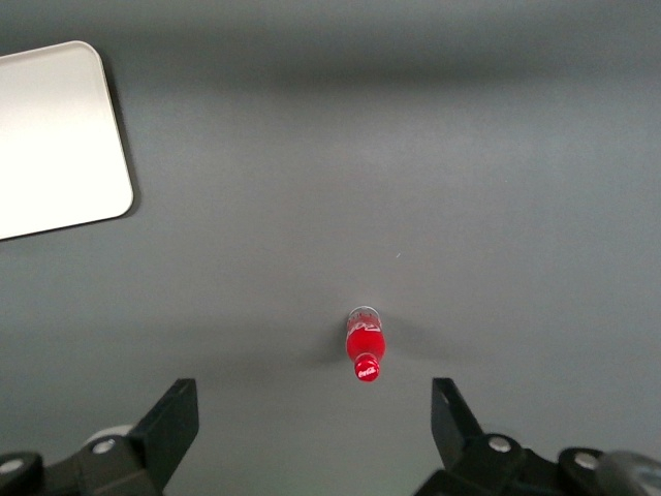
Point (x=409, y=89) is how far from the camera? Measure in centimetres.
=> That's 58.5 centimetres.
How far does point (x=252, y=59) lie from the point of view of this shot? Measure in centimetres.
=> I'd estimate 57.9 centimetres.
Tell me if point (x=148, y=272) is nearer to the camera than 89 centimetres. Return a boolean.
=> true
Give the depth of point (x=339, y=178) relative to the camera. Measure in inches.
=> 23.8 inches.
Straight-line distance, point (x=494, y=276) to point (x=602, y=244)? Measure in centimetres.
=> Around 16.3 centimetres, point to point.
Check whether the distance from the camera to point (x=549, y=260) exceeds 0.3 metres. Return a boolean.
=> true
